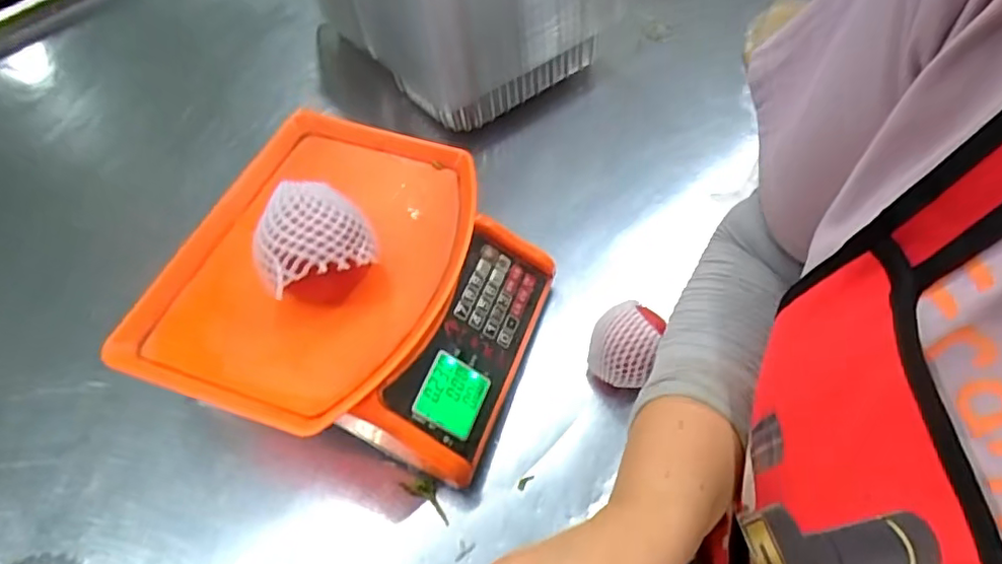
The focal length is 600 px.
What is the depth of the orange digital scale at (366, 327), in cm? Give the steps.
Edge pixels: (115, 326), (483, 460)
Physical size ≈ 34.9 cm
Size in pixels = √((483 - 115)² + (460 - 326)²) = 392 px
Depth = focal length · physical size / size in pixels = 600 · 34.9 / 392 = 53.4 cm
